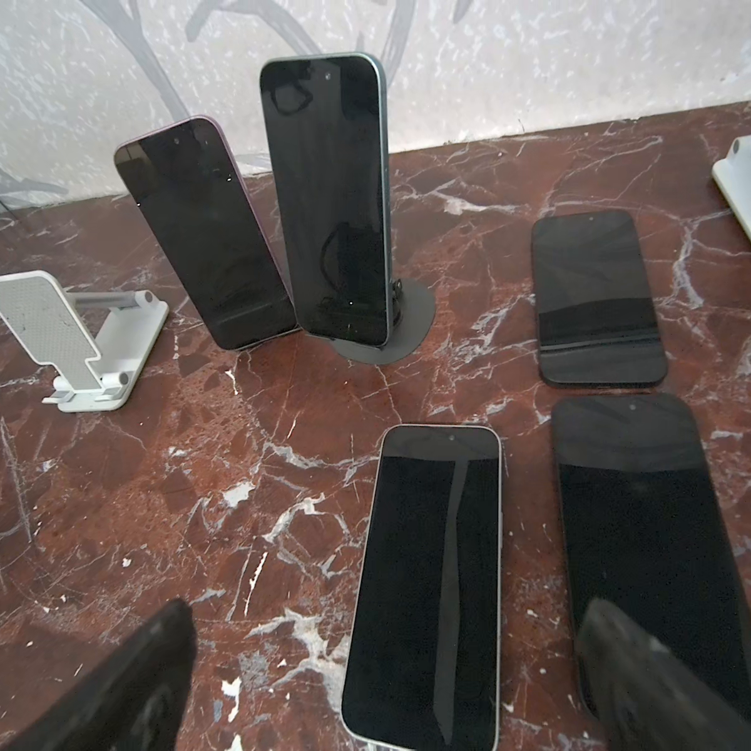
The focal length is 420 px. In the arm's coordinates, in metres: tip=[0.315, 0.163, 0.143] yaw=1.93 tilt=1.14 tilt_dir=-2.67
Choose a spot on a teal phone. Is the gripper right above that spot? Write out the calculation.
Teal phone: at (326, 194)
Where the gripper would land: (448, 676)
Offset right in the image: about -0.032 m
Offset up in the image: about 0.204 m
Image right, in the arm's axes = (cos(yaw), sin(yaw)) = (cos(1.93), sin(1.93)) = (-0.352, 0.936)
Image up, in the arm's axes = (-sin(yaw), cos(yaw)) = (-0.936, -0.352)
Move = offset right * image right + offset up * image up = -0.032 * (-0.352, 0.936) + 0.204 * (-0.936, -0.352) = (-0.180, -0.102) m
Target = tip + move = (0.315, 0.163) + (-0.180, -0.102) = (0.135, 0.061) m
Distance to move = sqrt((-0.180)^2 + (-0.102)^2) = 0.207 m
Lined up (within 0.02 m)? 0.207 >= 0.02, so no
